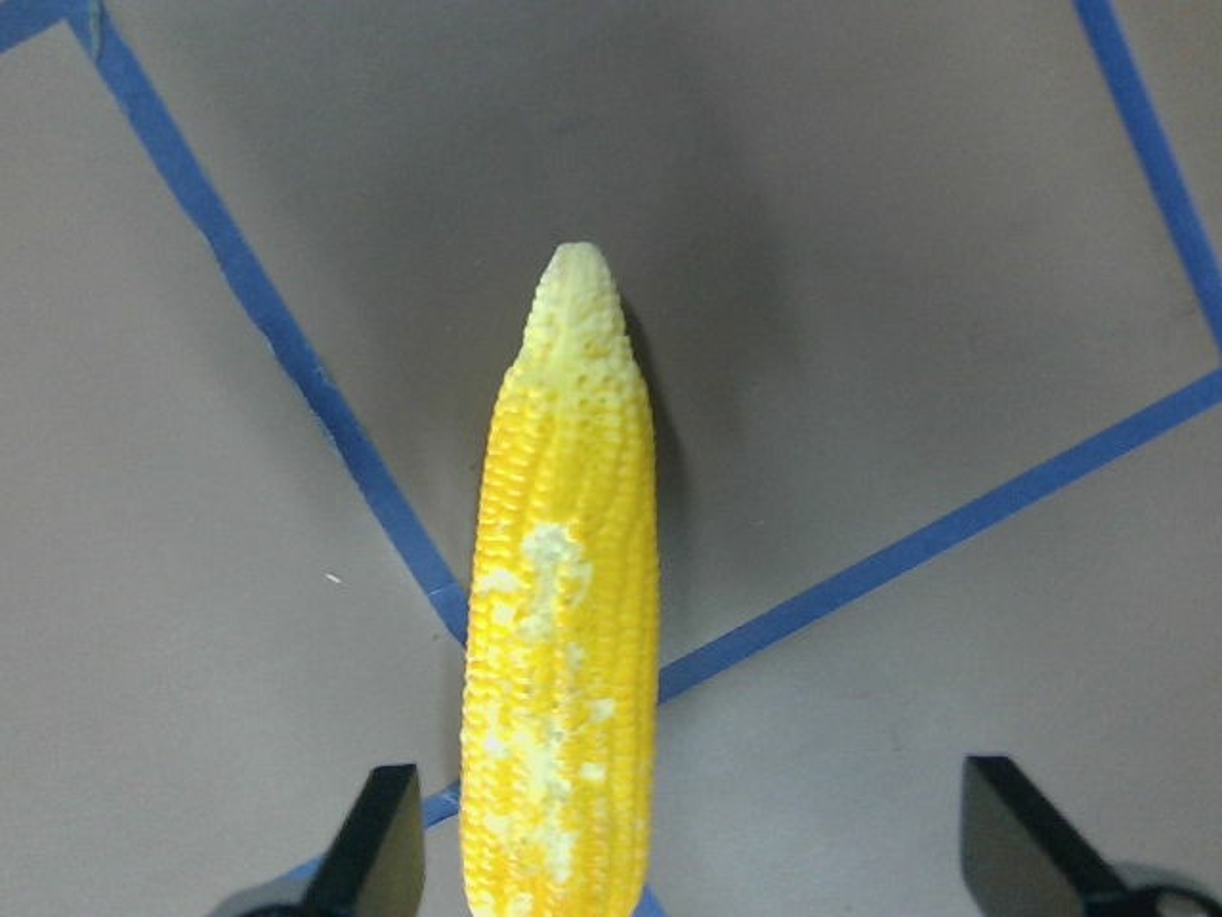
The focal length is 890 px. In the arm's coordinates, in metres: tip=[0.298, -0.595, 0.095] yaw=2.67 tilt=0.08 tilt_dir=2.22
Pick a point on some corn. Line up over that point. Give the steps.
Corn: at (564, 631)
Where the gripper would land: (649, 655)
Offset right in the image ≈ -0.020 m
Offset up in the image ≈ 0.009 m
Image right, in the arm's axes = (cos(yaw), sin(yaw)) = (cos(2.67), sin(2.67)) = (-0.891, 0.454)
Image up, in the arm's axes = (-sin(yaw), cos(yaw)) = (-0.454, -0.891)
Move = offset right * image right + offset up * image up = -0.020 * (-0.891, 0.454) + 0.009 * (-0.454, -0.891) = (0.014, -0.017) m
Goal = tip + move = (0.298, -0.595) + (0.014, -0.017) = (0.312, -0.612) m
Length of the move = sqrt(0.014^2 + (-0.017)^2) = 0.022 m
Lined up before moving (within 0.02 m)? 0.022 >= 0.02, so no
